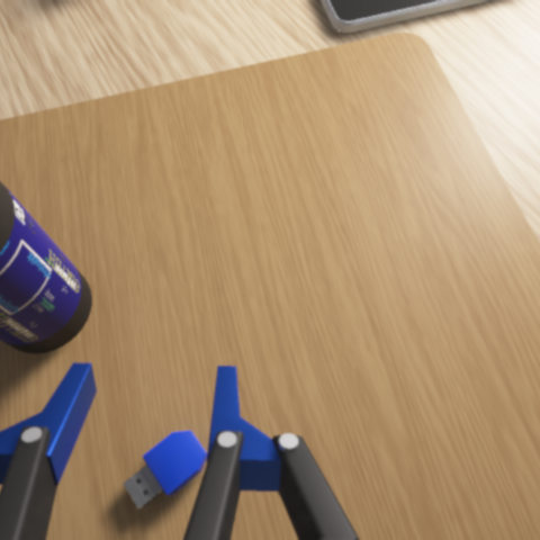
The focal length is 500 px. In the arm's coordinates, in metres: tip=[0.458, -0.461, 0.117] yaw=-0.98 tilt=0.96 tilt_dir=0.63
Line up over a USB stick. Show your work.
USB stick: pixel (167, 468)
Where the gripper would land if lowered straight down: (192, 415)
Offset right in the image ≈ -0.007 m
Offset up in the image ≈ -0.023 m
Image right, in the arm's axes = (cos(yaw), sin(yaw)) = (cos(-0.98), sin(-0.98)) = (0.557, -0.830)
Image up, in the arm's axes = (-sin(yaw), cos(yaw)) = (0.830, 0.557)
Move = offset right * image right + offset up * image up = -0.007 * (0.557, -0.830) + (-0.023) * (0.830, 0.557) = (-0.023, -0.007) m
New position = tip + move = (0.458, -0.461) + (-0.023, -0.007) = (0.435, -0.468) m
Length of the move = sqrt((-0.023)^2 + (-0.007)^2) = 0.024 m
Lined up already (within 0.02 m)? 0.024 >= 0.02, so no
